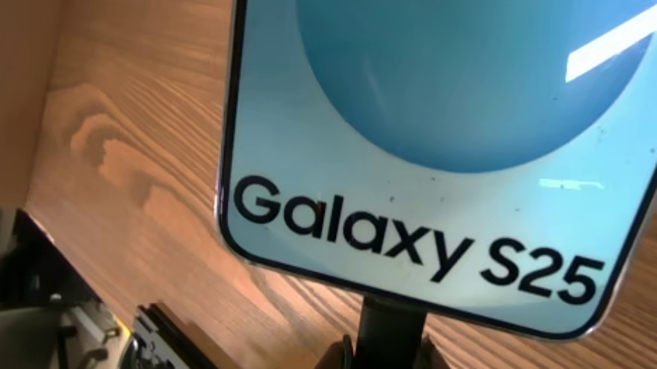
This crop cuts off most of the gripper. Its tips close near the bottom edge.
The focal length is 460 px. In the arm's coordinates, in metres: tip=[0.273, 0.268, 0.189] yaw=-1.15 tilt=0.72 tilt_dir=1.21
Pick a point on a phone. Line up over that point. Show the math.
Phone: at (469, 80)
Where the gripper would land: (384, 362)
Gap right in the picture ≈ 0.027 m
Gap up in the picture ≈ 0.049 m
Picture right, in the arm's axes = (cos(yaw), sin(yaw)) = (cos(-1.15), sin(-1.15)) = (0.408, -0.913)
Picture up, in the arm's axes = (-sin(yaw), cos(yaw)) = (0.913, 0.408)
Move = gap right · picture right + gap up · picture up = 0.027 · (0.408, -0.913) + 0.049 · (0.913, 0.408) = (0.056, -0.005) m
Goal = tip + move = (0.273, 0.268) + (0.056, -0.005) = (0.329, 0.263) m
Distance to move = √(0.056² + (-0.005)²) = 0.056 m
Already lined up (within 0.02 m)? 0.056 ≥ 0.02, so no
